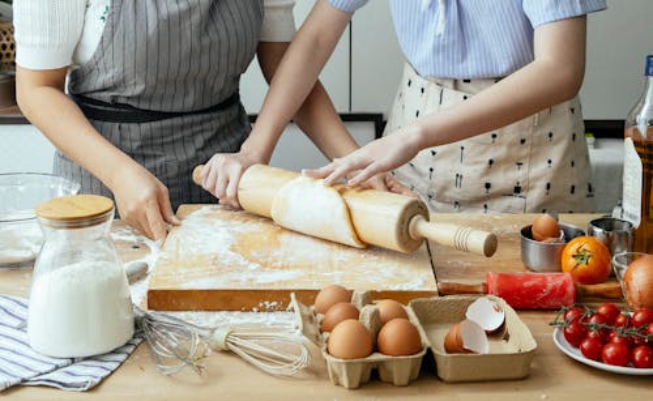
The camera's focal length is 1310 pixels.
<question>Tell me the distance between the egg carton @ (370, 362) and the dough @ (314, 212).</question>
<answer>Approximately 0.42 m.</answer>
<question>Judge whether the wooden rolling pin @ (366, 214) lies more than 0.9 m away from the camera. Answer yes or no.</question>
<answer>Yes.</answer>
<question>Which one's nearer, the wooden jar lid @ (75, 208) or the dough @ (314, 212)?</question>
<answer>The wooden jar lid.</answer>
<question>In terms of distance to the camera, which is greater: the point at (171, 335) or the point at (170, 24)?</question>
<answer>The point at (170, 24).</answer>
